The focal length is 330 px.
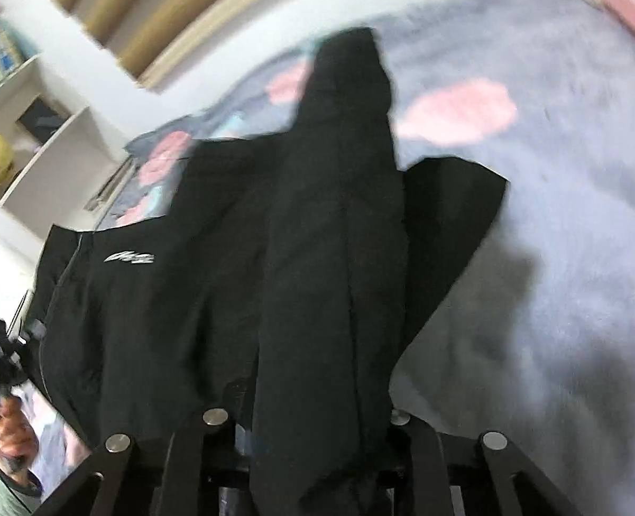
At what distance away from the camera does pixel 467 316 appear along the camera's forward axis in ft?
0.694

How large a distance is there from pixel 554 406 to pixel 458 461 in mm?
142

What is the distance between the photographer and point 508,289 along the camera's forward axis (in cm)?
20.9

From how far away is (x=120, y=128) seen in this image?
1165mm

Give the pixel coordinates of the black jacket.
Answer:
(327, 248)

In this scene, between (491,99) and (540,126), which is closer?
(540,126)

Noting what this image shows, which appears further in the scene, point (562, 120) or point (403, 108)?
point (403, 108)

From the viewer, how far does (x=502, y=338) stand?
0.617 ft

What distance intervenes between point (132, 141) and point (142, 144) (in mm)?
75

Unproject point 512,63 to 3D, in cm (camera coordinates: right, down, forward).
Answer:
(28.3, -28.4, 35.2)

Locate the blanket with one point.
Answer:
(597,248)

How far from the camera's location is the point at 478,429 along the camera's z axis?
162 millimetres

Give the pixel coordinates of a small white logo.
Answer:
(130,257)

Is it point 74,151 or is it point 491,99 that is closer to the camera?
point 491,99

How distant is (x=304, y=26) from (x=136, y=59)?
1.932 ft

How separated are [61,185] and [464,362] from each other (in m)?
1.570

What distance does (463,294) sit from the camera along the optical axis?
22.4 cm

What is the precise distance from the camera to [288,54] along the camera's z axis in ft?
2.642

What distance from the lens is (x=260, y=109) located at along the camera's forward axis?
0.746 meters

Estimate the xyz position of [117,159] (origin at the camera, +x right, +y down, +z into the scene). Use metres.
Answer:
(-0.949, -0.484, 1.310)
